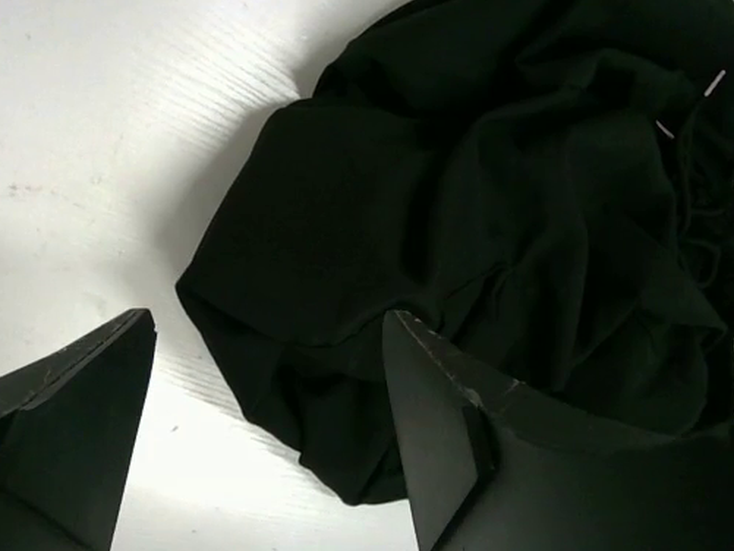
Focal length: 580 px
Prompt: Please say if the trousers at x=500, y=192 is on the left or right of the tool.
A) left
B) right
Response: B

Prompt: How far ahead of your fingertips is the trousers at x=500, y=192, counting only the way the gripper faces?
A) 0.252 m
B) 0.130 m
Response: B

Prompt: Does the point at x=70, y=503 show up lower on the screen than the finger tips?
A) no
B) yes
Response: B

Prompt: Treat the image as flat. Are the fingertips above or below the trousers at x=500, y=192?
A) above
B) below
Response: B

